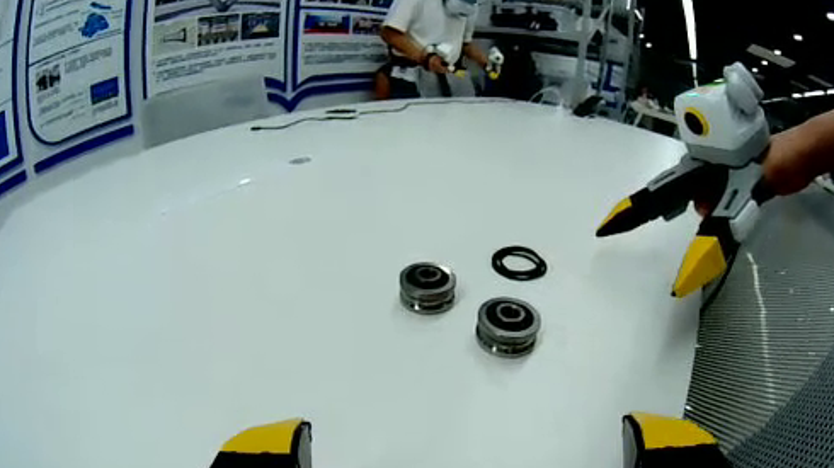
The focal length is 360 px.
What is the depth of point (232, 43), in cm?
155.0
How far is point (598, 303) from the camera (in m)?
0.280
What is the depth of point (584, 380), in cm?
20.8
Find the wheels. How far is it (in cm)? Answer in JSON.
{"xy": [428, 286], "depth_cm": 25.1}
